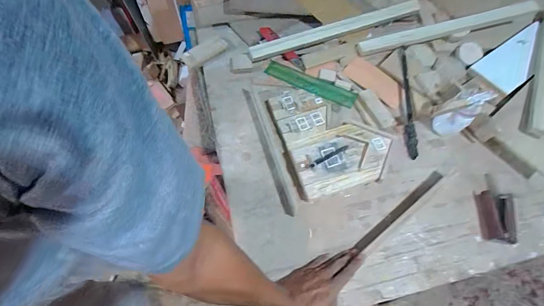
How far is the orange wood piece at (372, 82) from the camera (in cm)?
74.7
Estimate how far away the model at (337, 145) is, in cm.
66.4
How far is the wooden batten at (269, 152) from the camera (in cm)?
67.0
